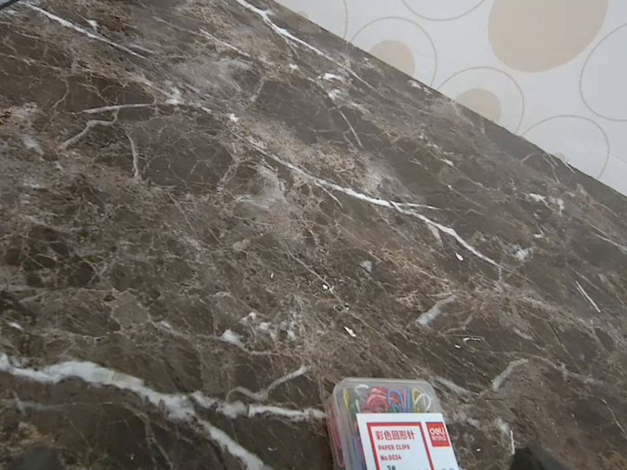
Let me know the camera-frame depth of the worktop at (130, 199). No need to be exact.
24 cm
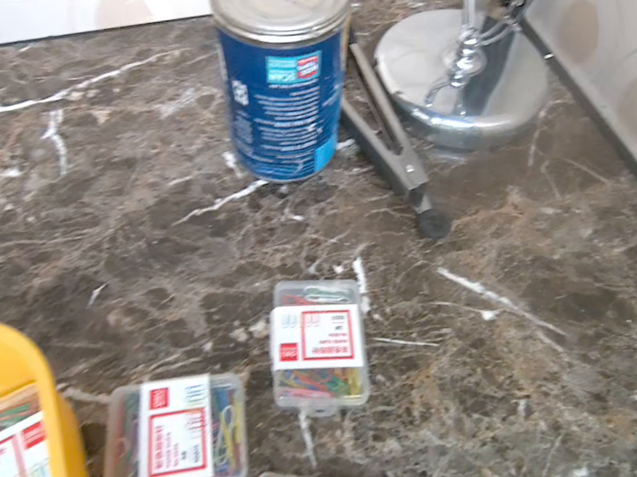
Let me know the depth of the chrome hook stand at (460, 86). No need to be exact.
38 cm
